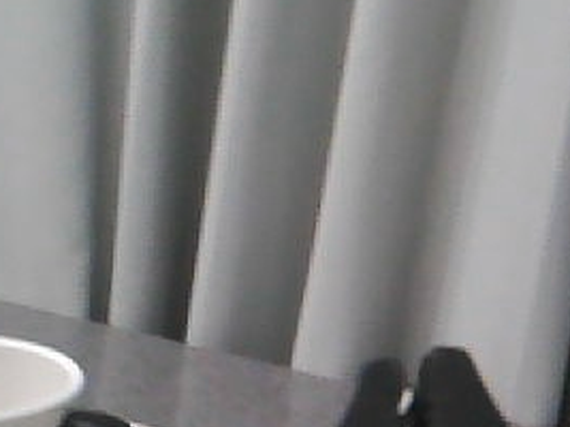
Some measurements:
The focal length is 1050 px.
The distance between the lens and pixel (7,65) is 78.8 cm.
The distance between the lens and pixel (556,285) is 65.1 cm.
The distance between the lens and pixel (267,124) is 74.2 cm.
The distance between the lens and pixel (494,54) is 66.7 cm.
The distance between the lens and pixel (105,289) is 81.9 cm.
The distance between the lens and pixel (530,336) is 65.7 cm.
